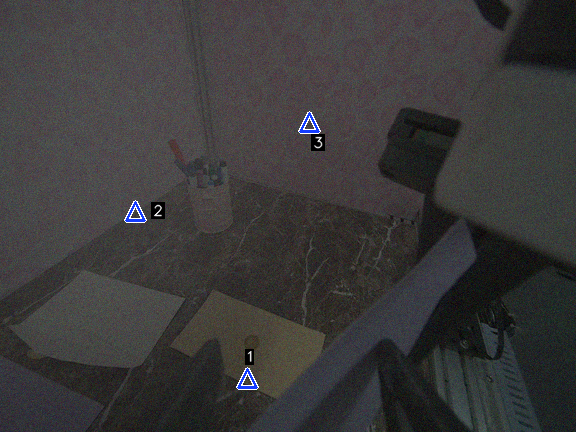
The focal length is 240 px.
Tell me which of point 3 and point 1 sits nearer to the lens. point 1
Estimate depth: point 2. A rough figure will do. 64 cm
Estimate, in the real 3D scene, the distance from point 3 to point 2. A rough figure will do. 53 cm
